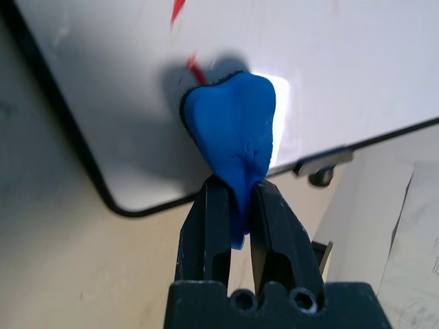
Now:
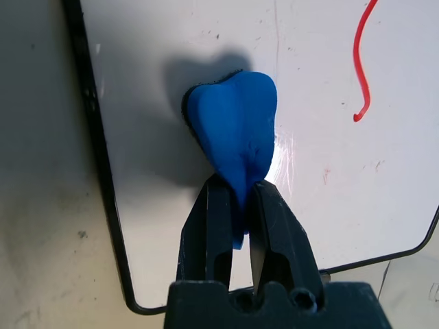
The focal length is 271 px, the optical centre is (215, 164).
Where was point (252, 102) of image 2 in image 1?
moved
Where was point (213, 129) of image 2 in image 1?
moved
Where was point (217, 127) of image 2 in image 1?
moved
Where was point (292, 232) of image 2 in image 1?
on the gripper
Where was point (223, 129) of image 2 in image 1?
moved
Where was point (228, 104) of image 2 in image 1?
moved
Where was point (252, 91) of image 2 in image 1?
moved
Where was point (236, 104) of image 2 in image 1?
moved
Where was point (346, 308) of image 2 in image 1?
on the gripper
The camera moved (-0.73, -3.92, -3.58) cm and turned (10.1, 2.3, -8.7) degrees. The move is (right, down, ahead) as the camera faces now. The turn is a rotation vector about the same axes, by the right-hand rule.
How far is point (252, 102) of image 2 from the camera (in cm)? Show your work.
Same point in image 1: it moved, so can't triangulate
Estimated depth ≈ 10.5 cm
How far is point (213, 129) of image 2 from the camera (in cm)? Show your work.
Same point in image 1: it moved, so can't triangulate
Estimated depth ≈ 10.2 cm
